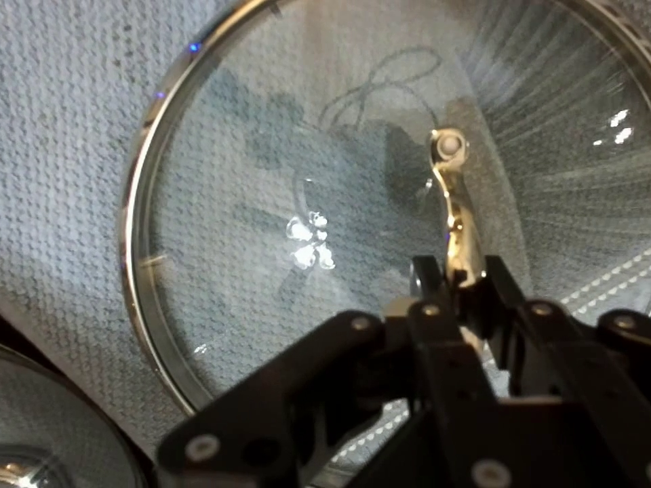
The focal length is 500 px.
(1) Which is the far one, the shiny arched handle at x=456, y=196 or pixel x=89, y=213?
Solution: pixel x=89, y=213
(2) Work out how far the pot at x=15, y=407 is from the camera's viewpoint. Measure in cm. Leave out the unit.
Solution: 23.8
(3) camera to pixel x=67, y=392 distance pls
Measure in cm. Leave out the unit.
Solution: 23.6
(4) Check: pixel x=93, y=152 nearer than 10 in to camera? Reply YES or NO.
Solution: YES.
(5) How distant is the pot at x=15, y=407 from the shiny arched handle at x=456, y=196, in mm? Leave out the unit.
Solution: 216
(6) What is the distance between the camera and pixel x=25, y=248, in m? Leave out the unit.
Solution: 0.222
